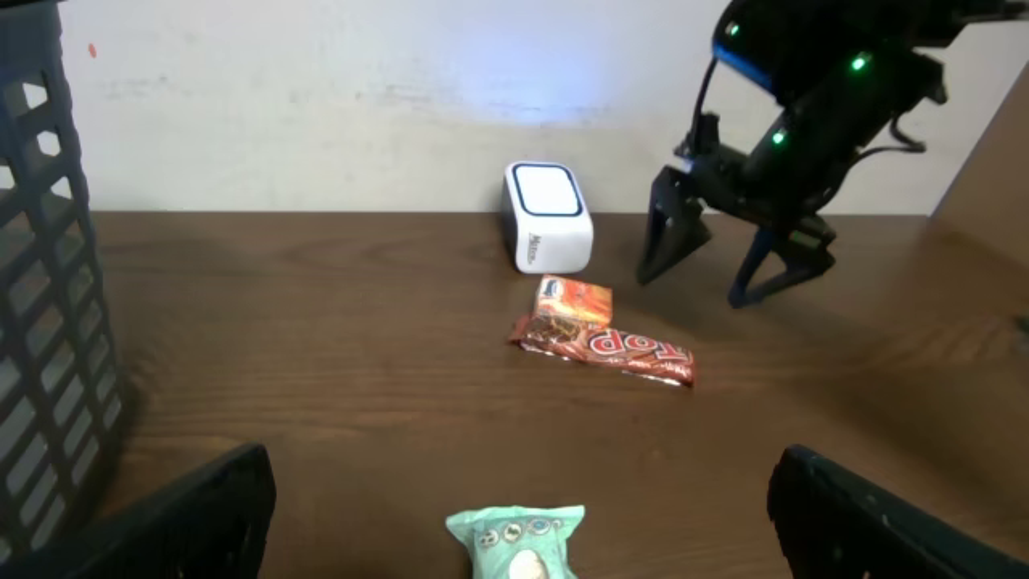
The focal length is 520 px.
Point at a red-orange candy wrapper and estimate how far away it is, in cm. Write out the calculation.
Pixel: (558, 336)
Endpoints: (515, 326), (694, 367)
Size in the image = sqrt((694 - 515)^2 + (367 - 326)^2) = 184 px
Actual size: about 16.8 cm
Distance from the camera = focal length * actual size / size in the image = 520 * 16.8 / 184 = 47.5 cm
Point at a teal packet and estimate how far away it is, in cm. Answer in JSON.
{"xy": [512, 537], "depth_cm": 30.2}
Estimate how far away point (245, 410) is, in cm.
37.9
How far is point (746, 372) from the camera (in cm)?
50.1
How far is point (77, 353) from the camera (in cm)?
26.3
